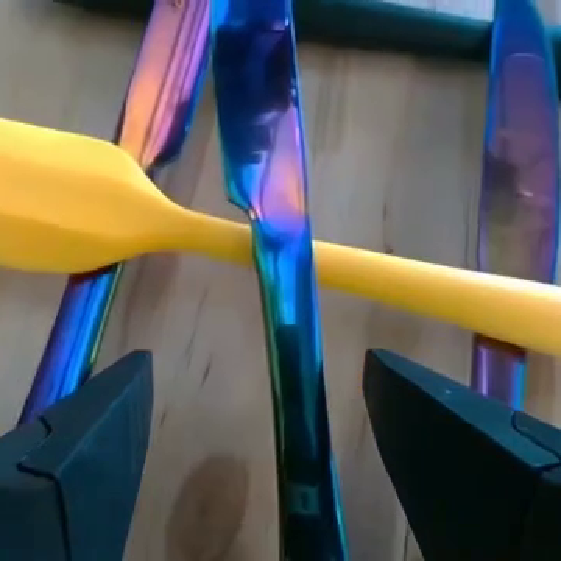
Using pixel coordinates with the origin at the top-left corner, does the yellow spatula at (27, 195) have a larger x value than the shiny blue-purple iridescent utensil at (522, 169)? no
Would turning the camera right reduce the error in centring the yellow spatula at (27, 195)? no
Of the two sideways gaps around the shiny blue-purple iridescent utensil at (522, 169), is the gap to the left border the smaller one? no
